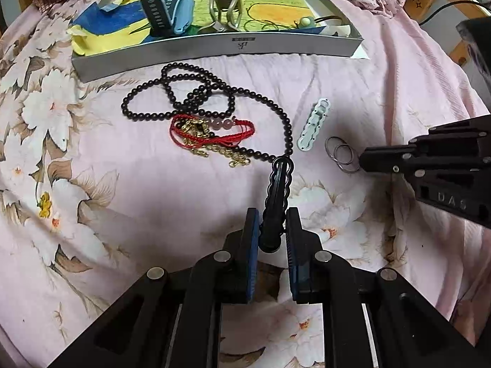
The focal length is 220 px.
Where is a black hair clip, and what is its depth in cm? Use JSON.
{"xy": [277, 190], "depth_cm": 12.0}
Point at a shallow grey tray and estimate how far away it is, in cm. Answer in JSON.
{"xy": [212, 50], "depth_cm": 19.5}
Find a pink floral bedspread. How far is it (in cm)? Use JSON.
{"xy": [392, 91], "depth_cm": 24.6}
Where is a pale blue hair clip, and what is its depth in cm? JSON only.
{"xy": [312, 126], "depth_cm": 19.1}
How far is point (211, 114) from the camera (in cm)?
16.9
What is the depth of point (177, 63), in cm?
19.0
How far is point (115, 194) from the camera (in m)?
0.122
